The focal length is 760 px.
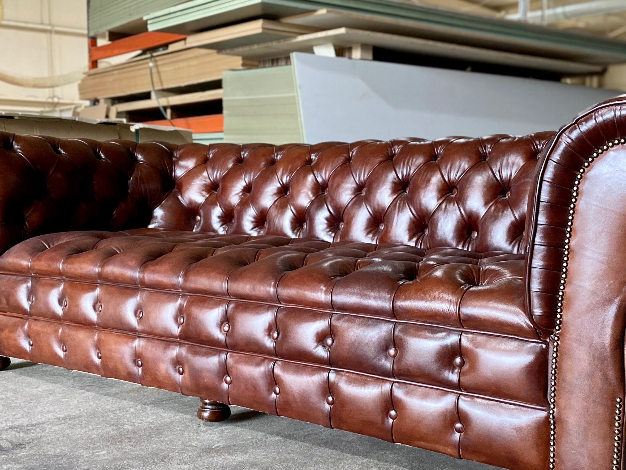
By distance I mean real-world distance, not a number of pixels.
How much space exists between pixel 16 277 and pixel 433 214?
1425mm

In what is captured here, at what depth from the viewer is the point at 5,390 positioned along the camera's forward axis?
2507mm

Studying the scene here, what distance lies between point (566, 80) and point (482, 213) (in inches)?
172

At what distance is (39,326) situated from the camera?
2.56 meters

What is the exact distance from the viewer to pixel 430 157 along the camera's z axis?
2.50 metres

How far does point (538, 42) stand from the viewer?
493cm

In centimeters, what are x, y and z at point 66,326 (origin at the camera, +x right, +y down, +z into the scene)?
(-79, 30, 248)

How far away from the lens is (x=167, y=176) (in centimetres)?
322

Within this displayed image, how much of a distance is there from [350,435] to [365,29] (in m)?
2.90

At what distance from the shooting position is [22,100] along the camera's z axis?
1386 centimetres

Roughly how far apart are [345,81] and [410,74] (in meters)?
0.44

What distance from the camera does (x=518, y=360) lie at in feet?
5.06

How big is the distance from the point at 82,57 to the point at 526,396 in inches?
591

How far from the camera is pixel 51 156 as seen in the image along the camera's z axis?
9.50ft

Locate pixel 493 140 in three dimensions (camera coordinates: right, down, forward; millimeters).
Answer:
(569, -295, 2386)

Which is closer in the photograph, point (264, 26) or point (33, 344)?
point (33, 344)

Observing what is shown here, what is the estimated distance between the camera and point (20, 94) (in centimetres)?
1450

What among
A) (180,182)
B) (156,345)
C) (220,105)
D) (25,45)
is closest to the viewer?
(156,345)

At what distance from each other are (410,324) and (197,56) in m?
3.82

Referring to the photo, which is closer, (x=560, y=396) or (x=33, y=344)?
(x=560, y=396)

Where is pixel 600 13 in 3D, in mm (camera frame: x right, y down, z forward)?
(4940, -3786, 13070)

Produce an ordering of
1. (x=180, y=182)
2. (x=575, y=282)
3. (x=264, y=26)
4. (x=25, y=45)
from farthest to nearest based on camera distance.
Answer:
(x=25, y=45) > (x=264, y=26) > (x=180, y=182) > (x=575, y=282)

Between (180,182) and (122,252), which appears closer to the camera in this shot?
(122,252)
